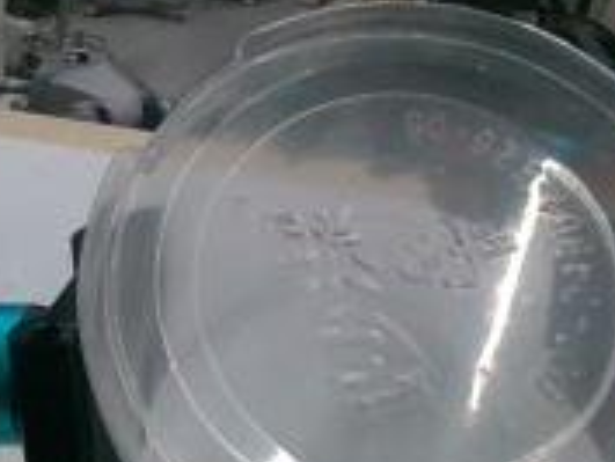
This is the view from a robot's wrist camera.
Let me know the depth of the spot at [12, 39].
281.5 cm
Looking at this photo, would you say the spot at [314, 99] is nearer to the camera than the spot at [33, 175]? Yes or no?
yes
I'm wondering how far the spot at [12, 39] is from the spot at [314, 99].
302.1 cm
